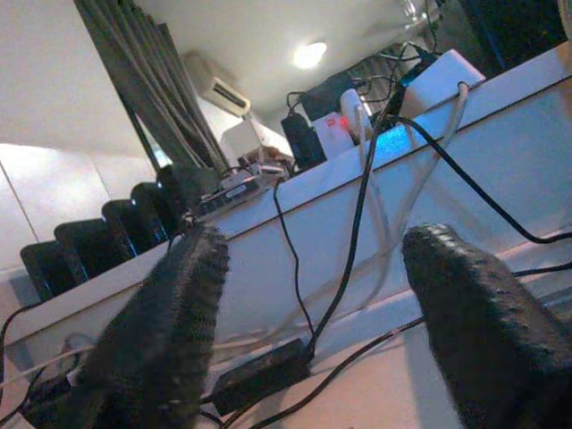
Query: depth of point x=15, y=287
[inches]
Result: 26.4 inches
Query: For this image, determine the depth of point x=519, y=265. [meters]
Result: 0.424 meters
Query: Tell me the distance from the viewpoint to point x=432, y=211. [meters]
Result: 0.437 meters
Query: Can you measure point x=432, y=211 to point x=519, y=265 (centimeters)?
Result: 12.0 centimeters
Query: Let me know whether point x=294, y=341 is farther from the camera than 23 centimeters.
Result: Yes
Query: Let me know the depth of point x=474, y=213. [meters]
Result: 0.429 meters
